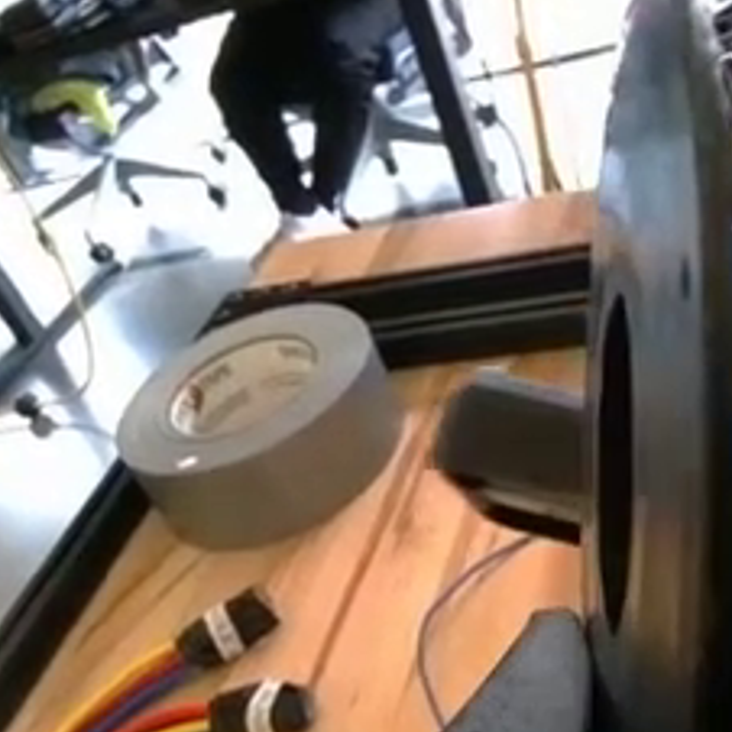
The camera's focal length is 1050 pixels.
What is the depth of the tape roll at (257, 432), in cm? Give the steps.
Physical size ≈ 12.8 cm
Edge pixels: (152, 500), (378, 355)
Size in pixels = √((378 − 152)² + (500 − 355)²) = 269 px
Distance = focal length × physical size ÷ size in pixels = 1050 × 12.8 ÷ 269 = 50.0 cm
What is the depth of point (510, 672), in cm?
8.8
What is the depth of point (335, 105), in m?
2.543
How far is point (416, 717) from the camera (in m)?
0.392
